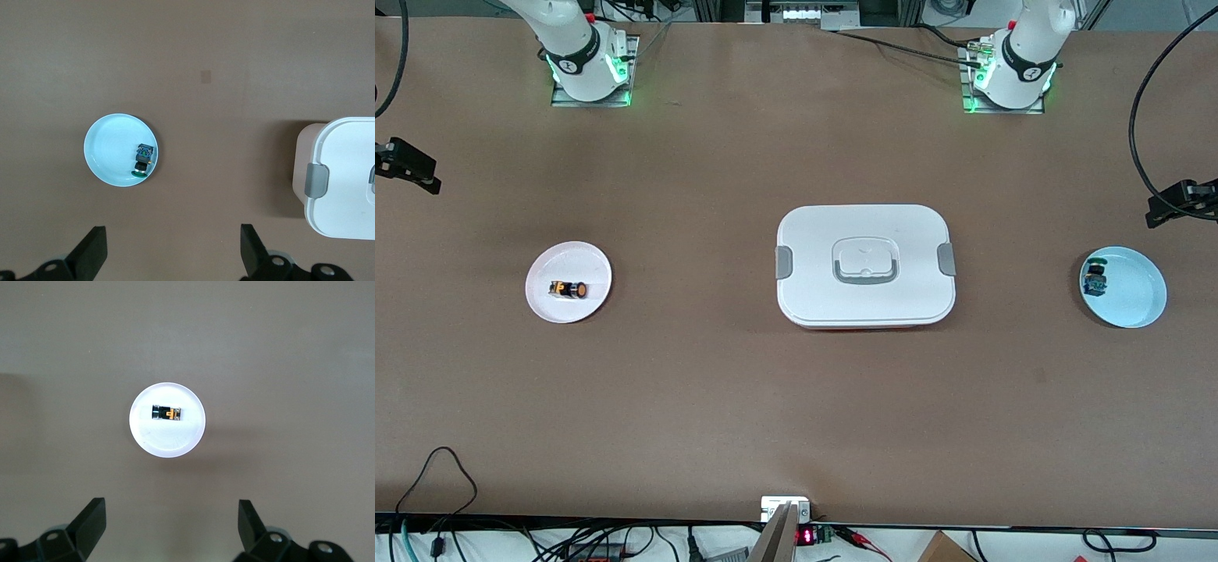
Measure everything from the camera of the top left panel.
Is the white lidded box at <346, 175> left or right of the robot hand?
Right.

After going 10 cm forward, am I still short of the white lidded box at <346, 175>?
Yes.

